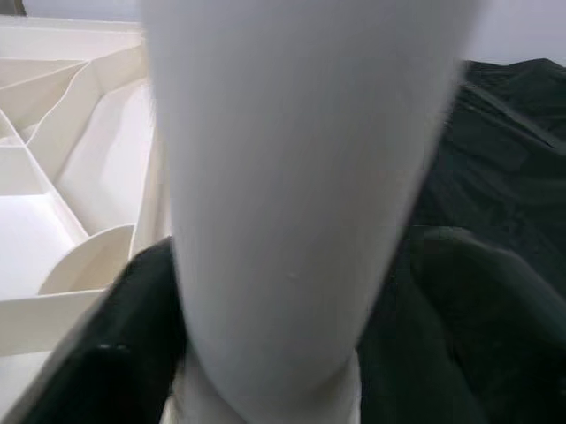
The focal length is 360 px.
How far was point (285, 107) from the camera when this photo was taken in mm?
42

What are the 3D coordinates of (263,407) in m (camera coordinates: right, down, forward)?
(-0.004, 0.037, 0.066)

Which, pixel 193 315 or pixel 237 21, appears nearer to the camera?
pixel 237 21

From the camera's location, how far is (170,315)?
6.4 cm

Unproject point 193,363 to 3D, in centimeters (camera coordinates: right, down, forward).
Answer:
(-1.7, 3.0, 6.8)

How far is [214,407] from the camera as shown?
0.225ft

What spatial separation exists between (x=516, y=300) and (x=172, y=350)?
6.2 cm

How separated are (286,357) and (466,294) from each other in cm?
4.1

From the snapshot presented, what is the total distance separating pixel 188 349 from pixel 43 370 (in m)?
0.024

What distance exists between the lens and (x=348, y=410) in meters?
0.073

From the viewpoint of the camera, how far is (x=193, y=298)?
61 mm

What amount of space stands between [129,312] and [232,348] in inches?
0.72

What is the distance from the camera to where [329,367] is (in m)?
0.064

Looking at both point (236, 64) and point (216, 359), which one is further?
point (216, 359)

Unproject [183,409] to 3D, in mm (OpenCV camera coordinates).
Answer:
(-20, 41, 72)

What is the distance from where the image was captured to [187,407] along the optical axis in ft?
0.235

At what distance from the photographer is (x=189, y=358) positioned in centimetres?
6.9

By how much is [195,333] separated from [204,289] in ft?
0.039

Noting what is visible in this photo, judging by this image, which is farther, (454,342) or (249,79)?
(454,342)

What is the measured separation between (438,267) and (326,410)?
0.040m

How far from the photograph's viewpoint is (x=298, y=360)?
6.0 cm
